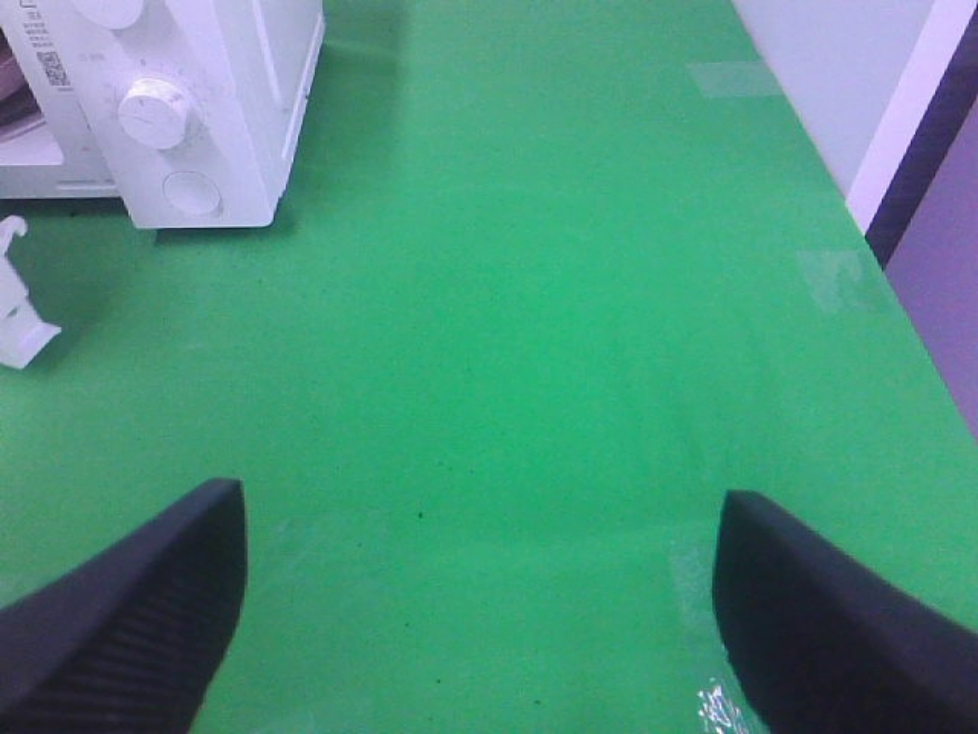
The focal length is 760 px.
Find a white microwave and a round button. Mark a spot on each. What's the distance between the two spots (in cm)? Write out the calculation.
White microwave: pixel (164, 106), depth: about 43.1 cm
Round button: pixel (191, 191), depth: about 49.3 cm
Difference in the image plane: about 3.7 cm
Depth difference = 49.3 - 43.1 = 6.2 cm
Straight-line distance = sqrt(difference in the image plane^2 + depth difference^2) = sqrt(3.7^2 + 6.2^2) = 7.2 cm
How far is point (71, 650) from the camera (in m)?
0.069
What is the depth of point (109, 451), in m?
0.424
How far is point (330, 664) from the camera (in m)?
0.352
